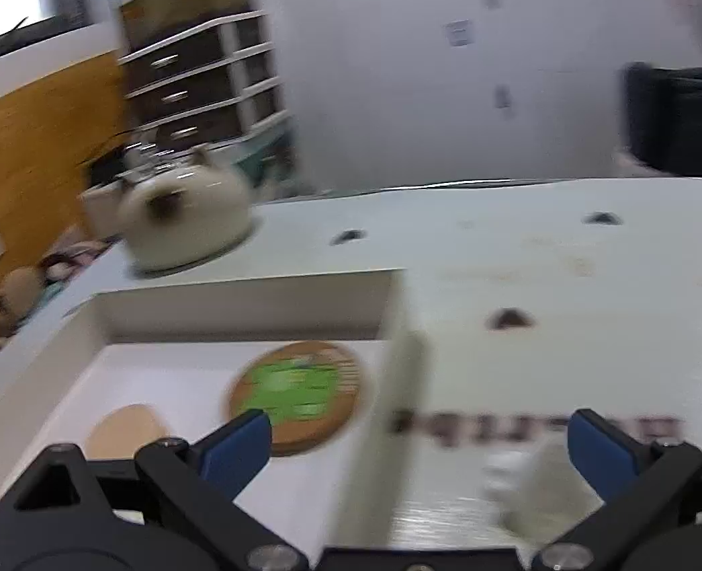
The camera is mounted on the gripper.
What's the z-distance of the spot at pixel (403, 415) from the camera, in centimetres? 29.8 cm.
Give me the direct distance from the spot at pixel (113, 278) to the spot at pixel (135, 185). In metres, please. 0.131 m.
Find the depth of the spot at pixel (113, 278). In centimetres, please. 60.8 cm.
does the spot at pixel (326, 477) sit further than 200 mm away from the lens Yes.
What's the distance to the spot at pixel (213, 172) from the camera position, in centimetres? 55.9 cm.
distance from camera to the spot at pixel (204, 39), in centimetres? 99.3 cm.
